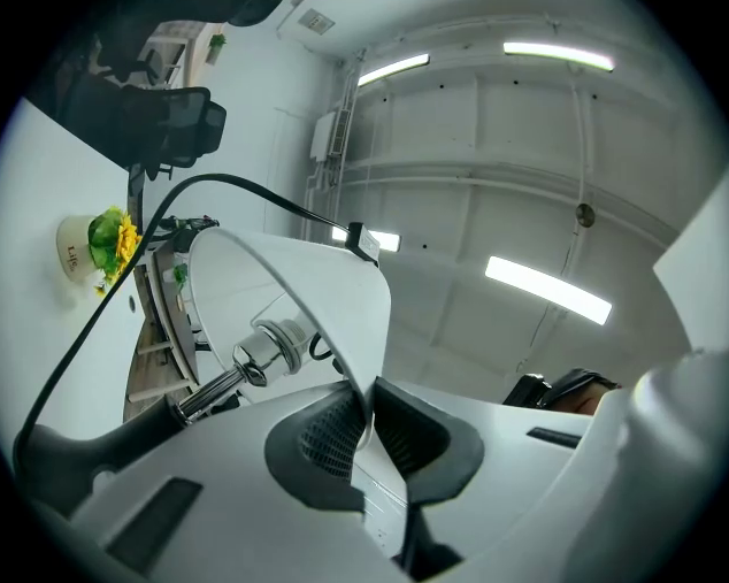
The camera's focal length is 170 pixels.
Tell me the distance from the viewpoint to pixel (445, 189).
215 centimeters

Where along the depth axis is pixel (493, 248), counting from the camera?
193 centimeters

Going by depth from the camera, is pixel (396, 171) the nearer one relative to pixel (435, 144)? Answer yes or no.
no

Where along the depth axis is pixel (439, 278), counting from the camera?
251 centimeters

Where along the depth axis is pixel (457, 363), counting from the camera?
253 centimeters

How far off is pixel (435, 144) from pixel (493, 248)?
172 centimeters

